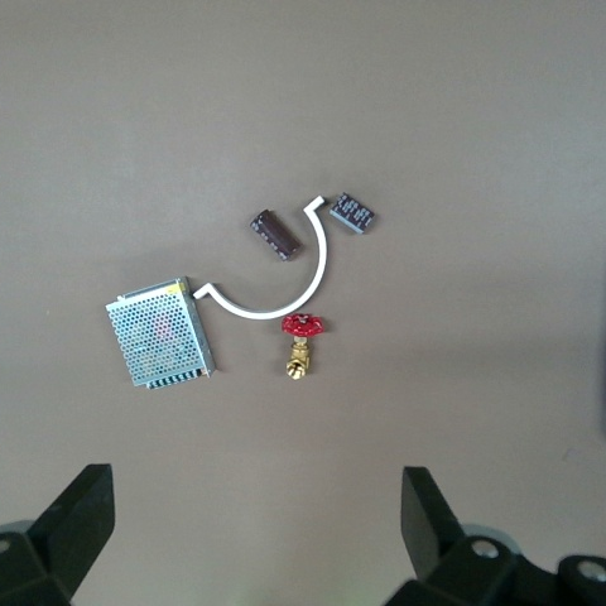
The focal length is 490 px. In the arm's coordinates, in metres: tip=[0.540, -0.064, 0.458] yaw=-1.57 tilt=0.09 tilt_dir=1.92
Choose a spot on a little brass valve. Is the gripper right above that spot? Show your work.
Little brass valve: at (299, 325)
Where the gripper would land: (311, 314)
Offset right in the picture ≈ -0.013 m
Offset up in the picture ≈ -0.010 m
Picture right, in the arm's axes = (cos(yaw), sin(yaw)) = (cos(-1.57), sin(-1.57)) = (0.001, -1.000)
Picture up, in the arm's axes = (-sin(yaw), cos(yaw)) = (1.000, 0.001)
Move = offset right × picture right + offset up × picture up = -0.013 × (0.001, -1.000) + (-0.010) × (1.000, 0.001) = (-0.010, 0.013) m
Target = tip + move = (0.540, -0.064) + (-0.010, 0.013) = (0.530, -0.051) m
Length of the move = √((-0.010)² + 0.013²) = 0.016 m
Lined up (within 0.02 m)? 0.016 < 0.02, so yes
